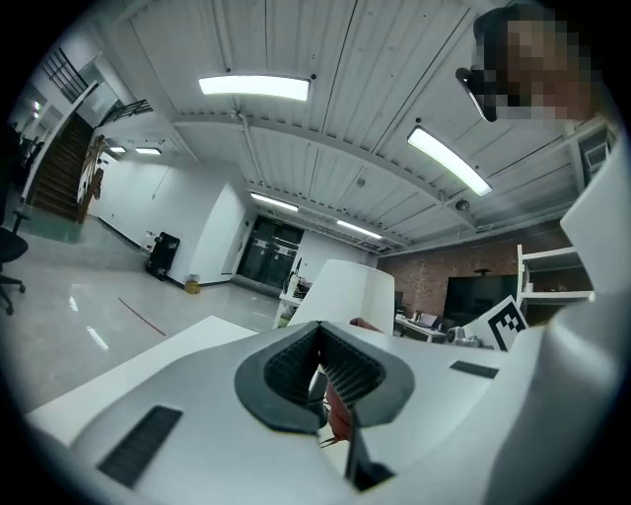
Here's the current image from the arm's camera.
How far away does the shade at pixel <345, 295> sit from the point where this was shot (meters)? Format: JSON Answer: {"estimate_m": 0.21}
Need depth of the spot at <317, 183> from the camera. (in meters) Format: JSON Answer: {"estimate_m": 2.78}
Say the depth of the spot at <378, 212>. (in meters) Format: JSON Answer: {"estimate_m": 3.04}
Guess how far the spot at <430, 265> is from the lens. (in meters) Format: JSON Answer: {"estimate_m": 2.88}
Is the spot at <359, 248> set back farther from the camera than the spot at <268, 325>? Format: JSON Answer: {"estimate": true}
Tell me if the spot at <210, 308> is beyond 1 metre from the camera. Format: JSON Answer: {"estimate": true}
